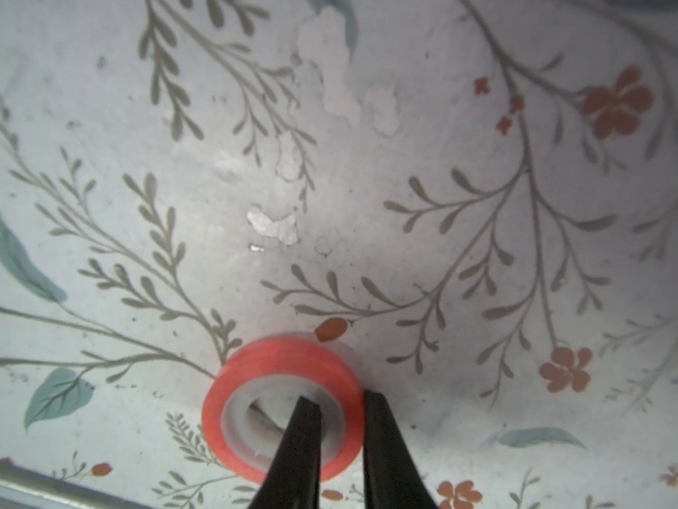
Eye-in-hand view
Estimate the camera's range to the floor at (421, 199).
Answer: 7.8 centimeters
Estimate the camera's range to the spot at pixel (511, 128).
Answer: 7.2 centimeters
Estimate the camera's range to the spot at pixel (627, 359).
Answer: 9.5 centimeters
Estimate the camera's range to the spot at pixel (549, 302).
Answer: 8.8 centimeters
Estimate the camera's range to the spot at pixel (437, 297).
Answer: 8.8 centimeters
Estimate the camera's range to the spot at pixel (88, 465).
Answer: 11.2 centimeters
